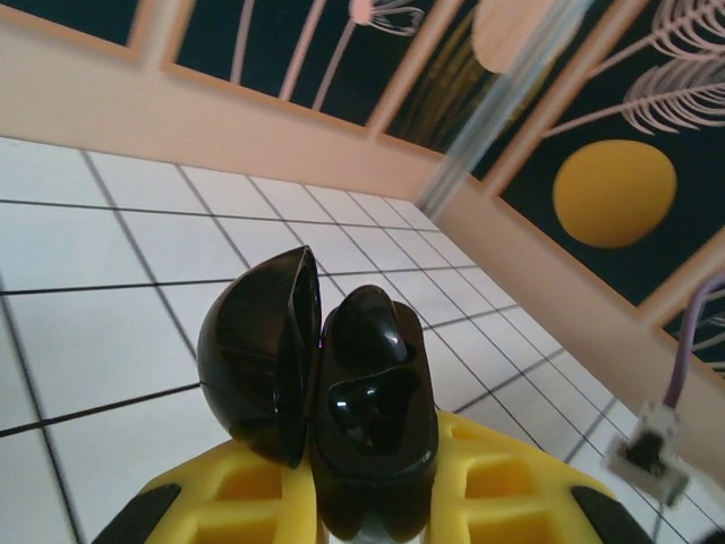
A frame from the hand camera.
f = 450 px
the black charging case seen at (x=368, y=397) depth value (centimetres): 7.3
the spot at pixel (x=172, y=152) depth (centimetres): 51.2
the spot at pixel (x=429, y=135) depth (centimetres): 80.0
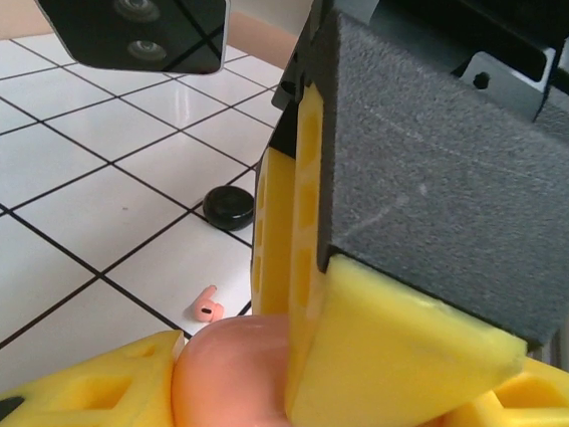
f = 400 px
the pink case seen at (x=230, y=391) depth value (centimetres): 7.5
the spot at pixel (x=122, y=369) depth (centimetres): 7.3
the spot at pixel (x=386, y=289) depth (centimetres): 5.3
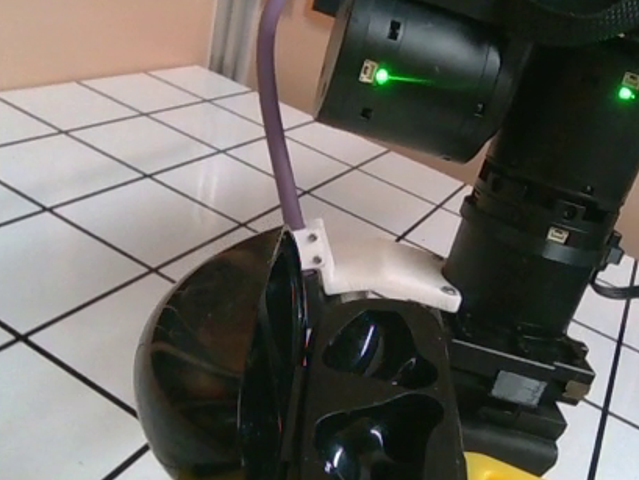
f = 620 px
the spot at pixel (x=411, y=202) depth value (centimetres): 62.0
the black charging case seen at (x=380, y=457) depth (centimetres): 7.4
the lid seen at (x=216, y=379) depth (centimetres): 6.4
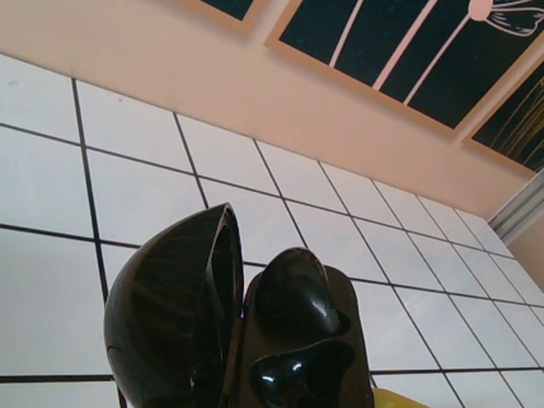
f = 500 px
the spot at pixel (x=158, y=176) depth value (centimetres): 42.2
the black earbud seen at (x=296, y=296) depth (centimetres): 8.1
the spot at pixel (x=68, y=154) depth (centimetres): 37.9
